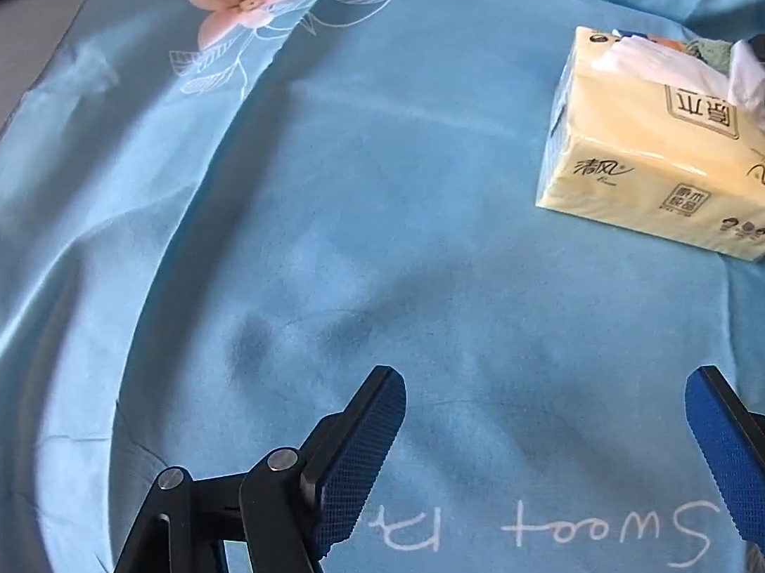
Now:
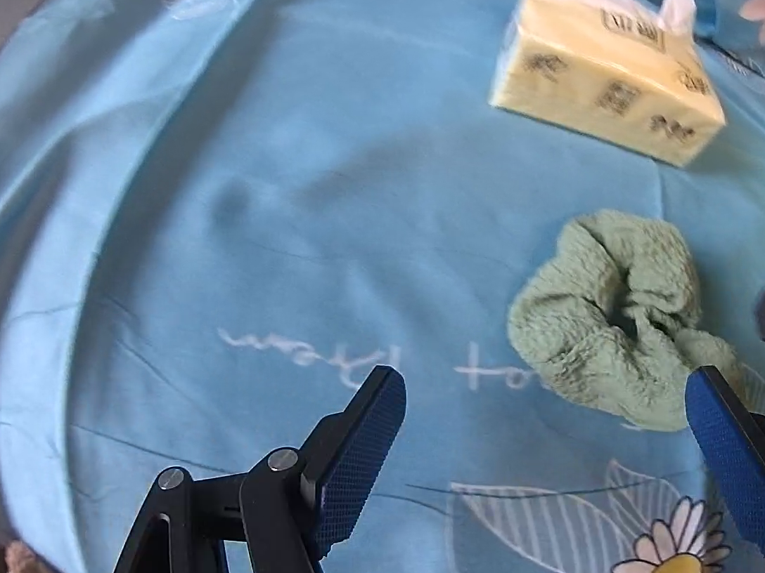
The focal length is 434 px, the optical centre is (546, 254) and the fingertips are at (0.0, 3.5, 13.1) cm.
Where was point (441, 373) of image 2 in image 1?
[486, 533]
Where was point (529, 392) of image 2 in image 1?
[575, 544]
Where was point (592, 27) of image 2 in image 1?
[653, 114]
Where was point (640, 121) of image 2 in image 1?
[709, 222]
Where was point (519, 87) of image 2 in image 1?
[570, 191]
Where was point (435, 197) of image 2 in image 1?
[474, 335]
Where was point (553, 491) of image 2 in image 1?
out of view
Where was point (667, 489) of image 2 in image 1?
out of view
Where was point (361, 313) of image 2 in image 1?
[400, 474]
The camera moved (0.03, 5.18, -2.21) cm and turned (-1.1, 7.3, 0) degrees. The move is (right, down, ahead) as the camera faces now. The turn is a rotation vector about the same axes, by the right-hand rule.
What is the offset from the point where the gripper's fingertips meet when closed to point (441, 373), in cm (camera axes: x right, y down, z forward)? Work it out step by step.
Same point in image 1: (486, 533)
Lens distortion: too large to triangulate
Depth by eye ≈ 14.7 cm
Right of the camera ≈ -3.8 cm
Down from the camera ≈ 4.2 cm
Offset = (right, down, depth) − fingertips = (-3.8, 4.2, 14.7) − (0.0, 3.5, 13.1) = (-3.8, 0.7, 1.6) cm
Is that point where the fingertips would close? maybe
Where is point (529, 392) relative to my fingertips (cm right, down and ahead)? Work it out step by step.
Same point in image 1: (575, 544)
Lens distortion: too large to triangulate
Depth by eye ≈ 15.7 cm
Right of the camera ≈ -0.7 cm
Down from the camera ≈ 5.2 cm
Offset = (right, down, depth) − fingertips = (-0.7, 5.2, 15.7) − (0.0, 3.5, 13.1) = (-0.7, 1.7, 2.6) cm
Is that point where the fingertips would close? no
